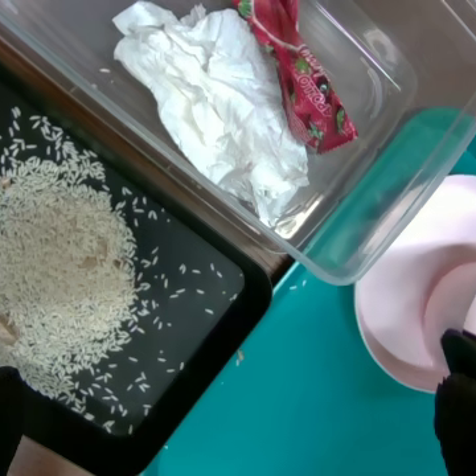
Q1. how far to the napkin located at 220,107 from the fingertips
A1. approx. 24cm

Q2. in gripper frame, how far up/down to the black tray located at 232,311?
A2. 13cm down

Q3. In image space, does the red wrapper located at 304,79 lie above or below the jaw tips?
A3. above

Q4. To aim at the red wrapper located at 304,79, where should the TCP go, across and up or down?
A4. 5cm right and 4cm up

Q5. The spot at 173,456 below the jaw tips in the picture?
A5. yes

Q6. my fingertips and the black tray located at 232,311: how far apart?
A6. approx. 25cm

